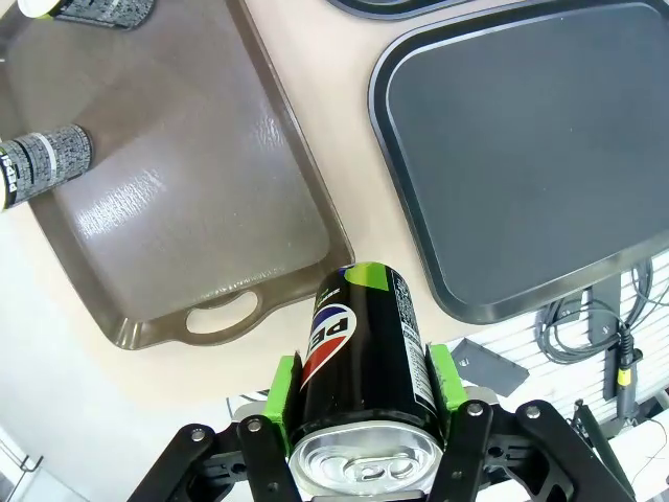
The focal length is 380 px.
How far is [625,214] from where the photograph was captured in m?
0.292

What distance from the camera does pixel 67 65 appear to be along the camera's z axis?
256mm

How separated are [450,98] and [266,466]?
0.272m

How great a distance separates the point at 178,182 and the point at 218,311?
12.9 cm

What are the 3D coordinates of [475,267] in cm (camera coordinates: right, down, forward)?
(12.6, 1.0, 32.5)

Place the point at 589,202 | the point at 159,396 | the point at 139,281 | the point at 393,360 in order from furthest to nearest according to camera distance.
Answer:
the point at 159,396 → the point at 139,281 → the point at 589,202 → the point at 393,360

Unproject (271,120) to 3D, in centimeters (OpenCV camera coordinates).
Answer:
(-4.9, -10.5, 27.9)

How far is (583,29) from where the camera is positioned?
22.6 cm

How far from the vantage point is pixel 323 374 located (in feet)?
0.397

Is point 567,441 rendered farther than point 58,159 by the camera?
No

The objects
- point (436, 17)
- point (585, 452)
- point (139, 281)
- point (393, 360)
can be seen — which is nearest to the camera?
point (585, 452)

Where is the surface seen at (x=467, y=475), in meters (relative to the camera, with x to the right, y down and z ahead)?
(0.032, 0.053, 0.077)

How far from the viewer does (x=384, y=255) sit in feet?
1.069

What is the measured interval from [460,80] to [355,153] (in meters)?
0.101

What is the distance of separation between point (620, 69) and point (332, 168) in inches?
10.91

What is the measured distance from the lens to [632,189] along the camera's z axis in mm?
280

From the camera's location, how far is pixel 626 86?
24.0cm

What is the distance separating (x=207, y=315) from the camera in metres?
0.358

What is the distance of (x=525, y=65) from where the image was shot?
24.7 cm

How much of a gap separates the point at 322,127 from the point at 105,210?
222 millimetres

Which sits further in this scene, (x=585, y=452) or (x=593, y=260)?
(x=593, y=260)

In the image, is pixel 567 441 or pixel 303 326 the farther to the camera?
pixel 303 326

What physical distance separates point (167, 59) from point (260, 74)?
3.21 inches
